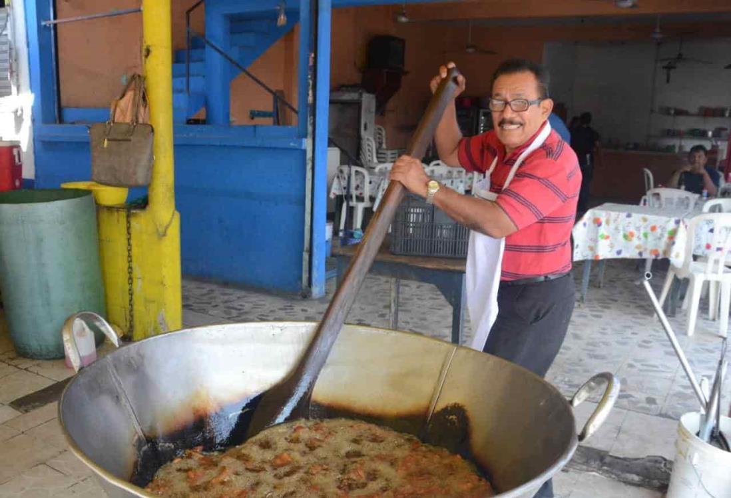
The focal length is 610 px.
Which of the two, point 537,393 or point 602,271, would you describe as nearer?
point 537,393

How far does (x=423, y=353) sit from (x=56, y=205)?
8.91 feet

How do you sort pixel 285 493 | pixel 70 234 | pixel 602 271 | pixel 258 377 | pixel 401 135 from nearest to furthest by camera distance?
pixel 285 493
pixel 258 377
pixel 70 234
pixel 602 271
pixel 401 135

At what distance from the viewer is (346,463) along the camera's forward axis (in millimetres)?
1434

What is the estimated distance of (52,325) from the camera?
354 centimetres

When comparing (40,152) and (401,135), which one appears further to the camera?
(401,135)

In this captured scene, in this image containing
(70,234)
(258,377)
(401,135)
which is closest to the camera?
(258,377)

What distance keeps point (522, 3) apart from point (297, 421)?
30.9 feet

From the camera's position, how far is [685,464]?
2.21 meters

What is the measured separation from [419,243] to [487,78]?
10330mm

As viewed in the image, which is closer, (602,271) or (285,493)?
(285,493)

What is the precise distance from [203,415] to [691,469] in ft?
5.66

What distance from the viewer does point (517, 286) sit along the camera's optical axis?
189cm

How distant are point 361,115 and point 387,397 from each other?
26.7 feet

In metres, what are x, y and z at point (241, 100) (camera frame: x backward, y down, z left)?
(-8.20, -1.99, 1.66)

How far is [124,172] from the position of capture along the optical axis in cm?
330

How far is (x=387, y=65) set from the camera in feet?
32.3

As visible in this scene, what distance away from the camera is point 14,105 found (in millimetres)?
5996

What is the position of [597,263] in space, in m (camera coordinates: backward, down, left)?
(-6.76, 0.15, -2.56)

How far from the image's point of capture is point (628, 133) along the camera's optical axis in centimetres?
1310

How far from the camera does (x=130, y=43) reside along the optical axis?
6238 millimetres

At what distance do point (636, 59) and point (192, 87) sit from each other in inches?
416

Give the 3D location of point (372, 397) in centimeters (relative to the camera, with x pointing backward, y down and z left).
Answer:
(-163, 39, -2)
